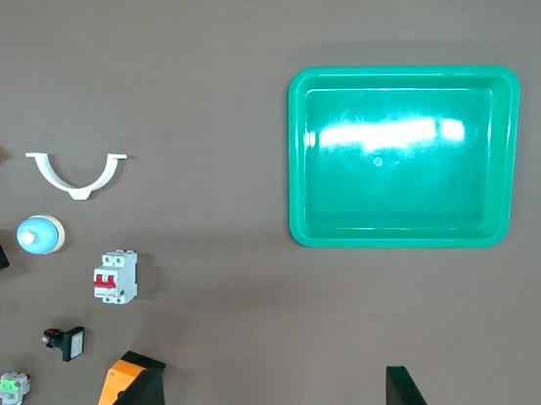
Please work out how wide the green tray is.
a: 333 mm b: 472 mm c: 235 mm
a: 333 mm

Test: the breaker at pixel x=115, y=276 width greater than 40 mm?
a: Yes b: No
a: Yes

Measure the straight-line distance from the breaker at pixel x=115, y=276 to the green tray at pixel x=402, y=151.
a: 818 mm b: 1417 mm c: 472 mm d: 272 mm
c: 472 mm

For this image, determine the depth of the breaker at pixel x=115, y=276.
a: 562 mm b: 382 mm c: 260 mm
a: 562 mm

